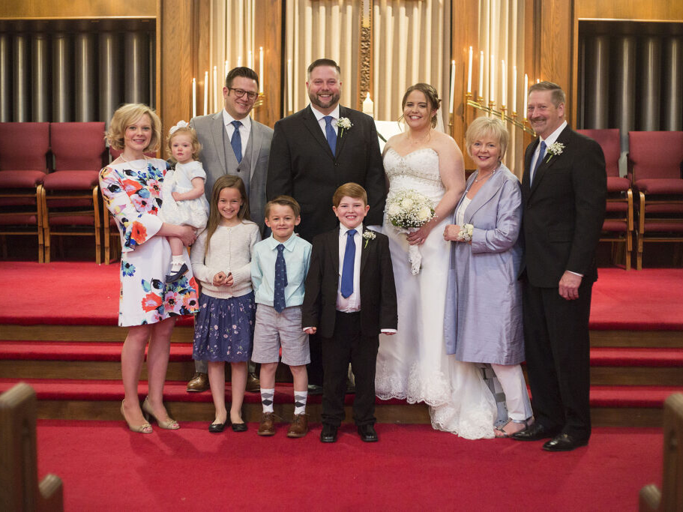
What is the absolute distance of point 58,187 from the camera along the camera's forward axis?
673 cm

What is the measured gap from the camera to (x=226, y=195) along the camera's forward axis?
340 centimetres

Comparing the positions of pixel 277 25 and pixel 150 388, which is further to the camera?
pixel 277 25

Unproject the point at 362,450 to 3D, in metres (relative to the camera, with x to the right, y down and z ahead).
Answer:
(0.10, 0.90, 3.20)

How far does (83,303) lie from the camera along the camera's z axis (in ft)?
15.0

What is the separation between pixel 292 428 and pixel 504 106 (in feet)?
15.6

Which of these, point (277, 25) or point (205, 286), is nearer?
point (205, 286)

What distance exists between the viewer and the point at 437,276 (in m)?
3.53

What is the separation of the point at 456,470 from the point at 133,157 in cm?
212

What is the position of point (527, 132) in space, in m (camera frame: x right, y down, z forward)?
(1.88, -1.25, 6.93)

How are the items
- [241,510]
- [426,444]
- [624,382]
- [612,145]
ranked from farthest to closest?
1. [612,145]
2. [624,382]
3. [426,444]
4. [241,510]

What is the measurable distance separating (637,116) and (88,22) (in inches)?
240

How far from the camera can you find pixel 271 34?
7061 millimetres

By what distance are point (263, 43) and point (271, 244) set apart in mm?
4308

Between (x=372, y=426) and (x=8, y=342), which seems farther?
(x=8, y=342)

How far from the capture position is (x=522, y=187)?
133 inches

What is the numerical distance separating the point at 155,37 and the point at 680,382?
6.23 m

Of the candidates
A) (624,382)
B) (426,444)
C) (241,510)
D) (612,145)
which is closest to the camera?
(241,510)

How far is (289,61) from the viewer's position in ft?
23.3

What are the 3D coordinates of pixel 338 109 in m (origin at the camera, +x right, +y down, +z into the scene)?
(-0.02, -0.77, 3.59)

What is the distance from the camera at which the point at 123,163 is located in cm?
334

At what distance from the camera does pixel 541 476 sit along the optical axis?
2888 millimetres

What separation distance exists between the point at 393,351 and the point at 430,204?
0.80 metres
